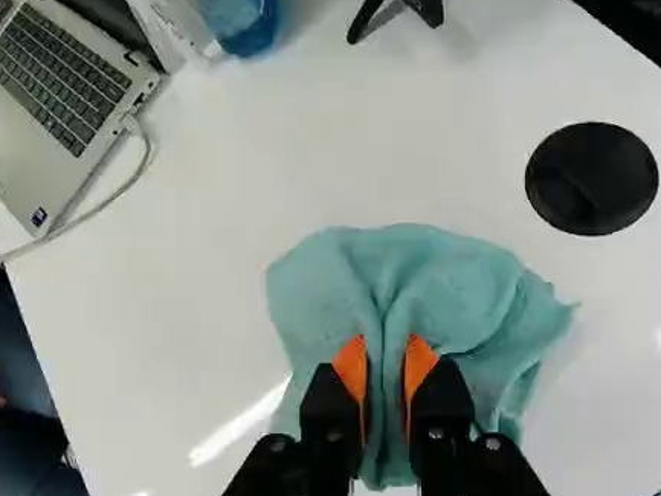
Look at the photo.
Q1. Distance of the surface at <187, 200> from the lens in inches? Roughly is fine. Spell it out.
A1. fifteen inches

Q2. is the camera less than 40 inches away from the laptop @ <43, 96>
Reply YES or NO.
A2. YES

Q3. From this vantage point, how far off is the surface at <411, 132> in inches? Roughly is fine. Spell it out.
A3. twelve inches

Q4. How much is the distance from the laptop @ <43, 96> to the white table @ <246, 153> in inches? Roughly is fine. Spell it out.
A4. eleven inches

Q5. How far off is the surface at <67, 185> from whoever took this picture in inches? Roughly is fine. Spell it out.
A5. seventeen inches

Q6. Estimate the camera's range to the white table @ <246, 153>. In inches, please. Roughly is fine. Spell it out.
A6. fifteen inches

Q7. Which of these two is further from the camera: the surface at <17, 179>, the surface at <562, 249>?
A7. the surface at <17, 179>

